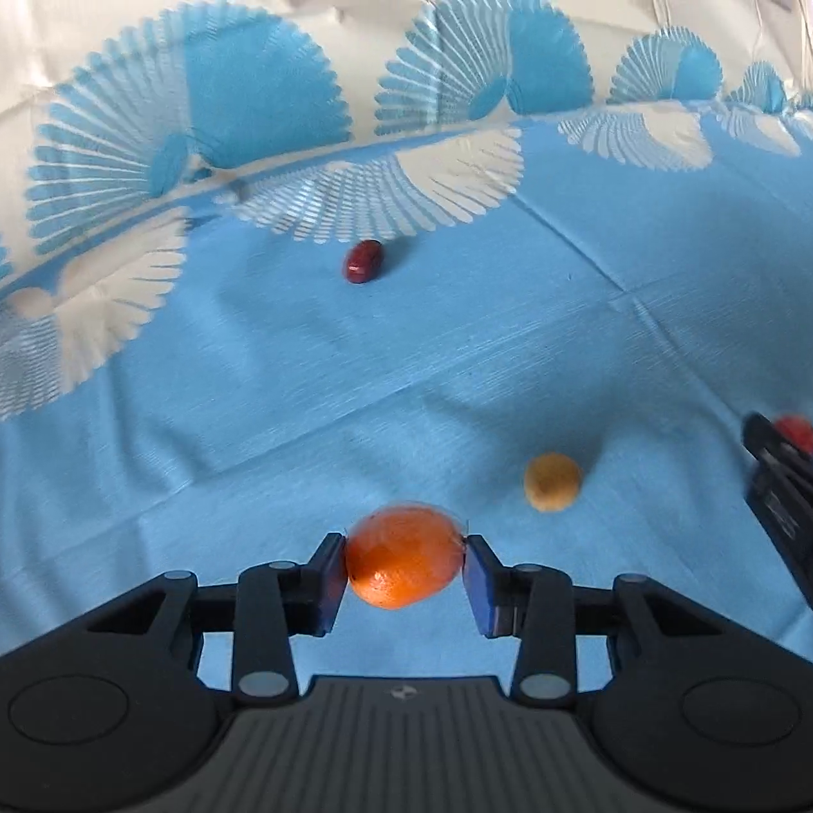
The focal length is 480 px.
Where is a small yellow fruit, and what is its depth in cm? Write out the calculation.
Position in the image: (551, 481)
Endpoints: (554, 452), (554, 512)
Size in pixels = 512 - 452 = 60 px
True size ≈ 2.7 cm
Distance from the camera = focal length * true size / size in pixels = 480 * 2.7 / 60 = 21.6 cm
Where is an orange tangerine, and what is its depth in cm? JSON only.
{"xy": [403, 555], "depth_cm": 13.6}
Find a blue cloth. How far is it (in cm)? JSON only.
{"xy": [485, 335], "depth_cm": 26.2}
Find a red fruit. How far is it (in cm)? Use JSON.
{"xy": [797, 433], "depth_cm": 18.2}
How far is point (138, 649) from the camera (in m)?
0.062
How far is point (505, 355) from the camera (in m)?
0.255
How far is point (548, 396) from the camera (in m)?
0.241
